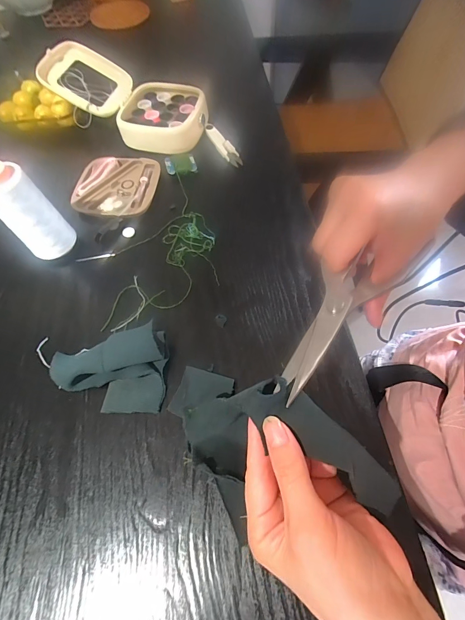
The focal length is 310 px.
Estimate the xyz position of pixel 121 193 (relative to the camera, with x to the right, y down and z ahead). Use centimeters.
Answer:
(-15.1, -16.0, 44.0)

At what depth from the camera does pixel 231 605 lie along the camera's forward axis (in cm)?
23.6

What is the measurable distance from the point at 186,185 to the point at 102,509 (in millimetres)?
391

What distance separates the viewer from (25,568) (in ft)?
0.849

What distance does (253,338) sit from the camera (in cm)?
33.5

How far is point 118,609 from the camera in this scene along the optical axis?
0.791 feet

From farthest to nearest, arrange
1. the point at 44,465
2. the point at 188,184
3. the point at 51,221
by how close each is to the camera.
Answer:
1. the point at 188,184
2. the point at 51,221
3. the point at 44,465

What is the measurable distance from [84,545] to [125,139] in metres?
0.507

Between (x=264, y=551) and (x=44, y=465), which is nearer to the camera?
(x=264, y=551)

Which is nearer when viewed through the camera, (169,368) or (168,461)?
(168,461)

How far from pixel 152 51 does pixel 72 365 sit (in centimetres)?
80.2

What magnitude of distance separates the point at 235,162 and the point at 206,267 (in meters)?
0.188

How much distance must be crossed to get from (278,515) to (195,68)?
1.099 metres

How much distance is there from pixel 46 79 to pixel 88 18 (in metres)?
0.395

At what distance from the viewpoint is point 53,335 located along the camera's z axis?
0.359m

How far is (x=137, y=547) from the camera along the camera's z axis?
0.258 m

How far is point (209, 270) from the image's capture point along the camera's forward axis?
37.6cm

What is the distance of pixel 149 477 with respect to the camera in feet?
0.930

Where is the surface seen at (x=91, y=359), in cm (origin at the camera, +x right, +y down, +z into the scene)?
(-13.9, 4.9, 32.1)

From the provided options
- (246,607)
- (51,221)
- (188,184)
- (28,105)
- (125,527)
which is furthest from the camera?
(28,105)

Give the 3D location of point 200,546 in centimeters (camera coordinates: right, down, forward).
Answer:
(-2.6, 19.4, 25.7)

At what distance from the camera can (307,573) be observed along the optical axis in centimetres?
16.0

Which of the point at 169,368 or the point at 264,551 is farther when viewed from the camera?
the point at 169,368
